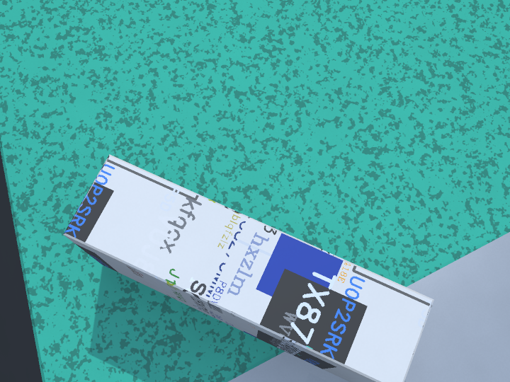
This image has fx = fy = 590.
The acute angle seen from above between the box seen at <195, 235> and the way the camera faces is 67°.
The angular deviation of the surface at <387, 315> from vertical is 90°.
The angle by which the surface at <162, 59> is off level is 0°.
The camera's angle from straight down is 18°.
